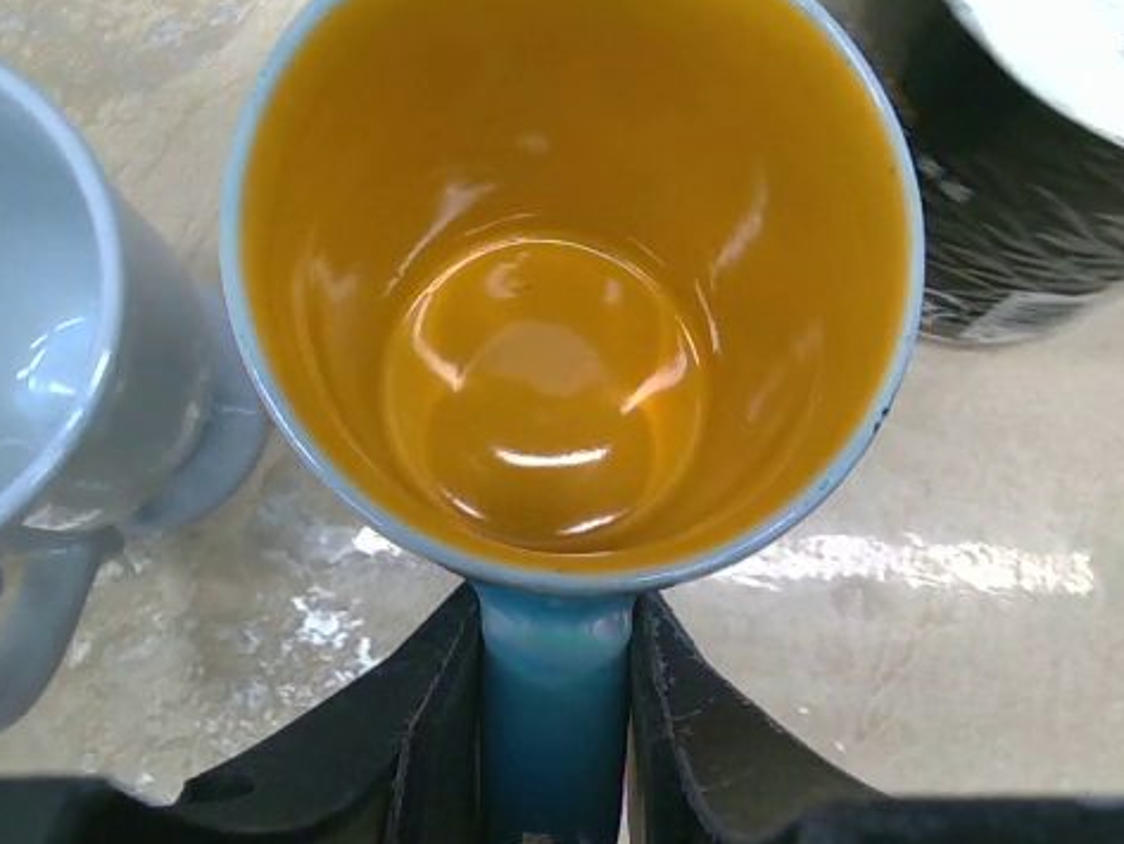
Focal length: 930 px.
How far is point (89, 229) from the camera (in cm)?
16.7
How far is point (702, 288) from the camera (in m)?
0.15
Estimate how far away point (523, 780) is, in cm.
11.8
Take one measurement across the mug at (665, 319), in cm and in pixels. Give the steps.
True span ≈ 7.6 cm
Opposite edges: (329, 484), (916, 197)
Span in pixels = √((916 - 329)² + (484 - 197)²) = 653 px
